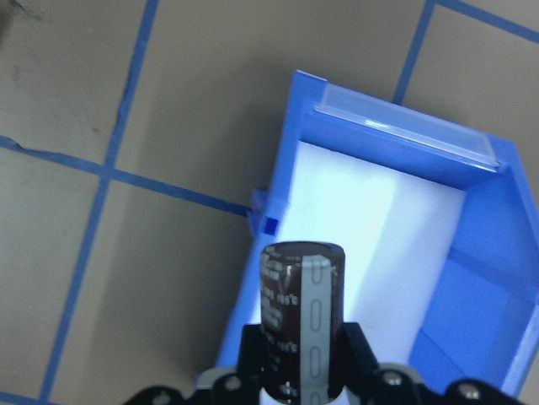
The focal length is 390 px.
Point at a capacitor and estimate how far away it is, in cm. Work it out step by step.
Position in the image: (301, 273)
Opposite edges: (262, 323), (342, 323)
Size in the image = 342 - 262 = 80 px
Real size ≈ 2.9 cm
Distance from the camera = focal length · real size / size in the image = 390 · 2.9 / 80 = 14.1 cm
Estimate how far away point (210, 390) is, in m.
0.108
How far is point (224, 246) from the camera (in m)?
0.375
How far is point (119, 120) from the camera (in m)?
0.349
